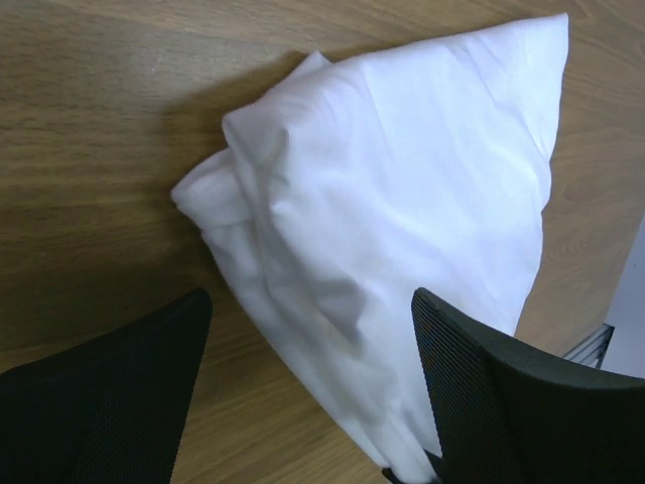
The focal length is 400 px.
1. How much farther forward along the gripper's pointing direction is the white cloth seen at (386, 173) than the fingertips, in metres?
0.062
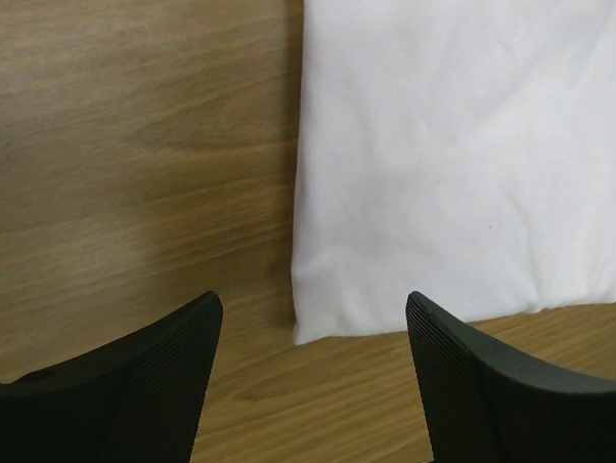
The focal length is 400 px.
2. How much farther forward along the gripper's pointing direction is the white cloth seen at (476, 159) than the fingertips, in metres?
0.069
